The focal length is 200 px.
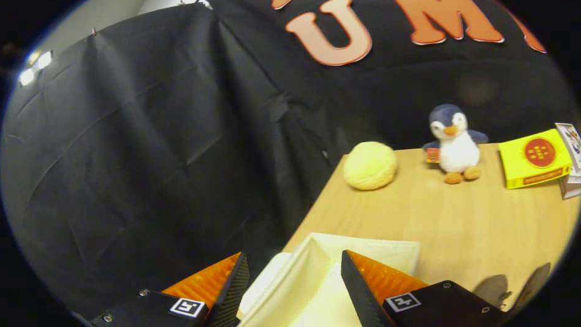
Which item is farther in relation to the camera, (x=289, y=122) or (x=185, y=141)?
(x=289, y=122)

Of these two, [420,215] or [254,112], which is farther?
[254,112]

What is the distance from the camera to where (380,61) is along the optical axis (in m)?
0.577

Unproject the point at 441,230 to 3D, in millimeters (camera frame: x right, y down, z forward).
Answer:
(342, 169, 339)

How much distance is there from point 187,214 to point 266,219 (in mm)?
382

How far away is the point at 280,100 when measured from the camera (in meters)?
0.952

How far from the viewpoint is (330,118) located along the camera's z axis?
0.955m

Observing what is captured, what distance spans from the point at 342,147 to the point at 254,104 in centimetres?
50.1

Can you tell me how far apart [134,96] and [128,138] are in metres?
0.199

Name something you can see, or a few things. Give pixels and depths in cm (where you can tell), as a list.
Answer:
- cream storage box (315, 313): 30.4 cm
- yellow packet (534, 158)
- small carton (565, 158)

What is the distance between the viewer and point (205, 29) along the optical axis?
0.740 m

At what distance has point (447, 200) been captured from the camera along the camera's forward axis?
1.282 ft

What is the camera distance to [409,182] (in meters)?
0.519

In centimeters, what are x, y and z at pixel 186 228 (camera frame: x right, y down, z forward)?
(-41.3, 28.9, 68.6)

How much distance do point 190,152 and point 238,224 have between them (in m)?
0.406

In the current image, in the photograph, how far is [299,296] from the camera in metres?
0.312

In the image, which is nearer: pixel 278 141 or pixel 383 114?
pixel 383 114

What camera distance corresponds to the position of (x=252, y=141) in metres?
0.932
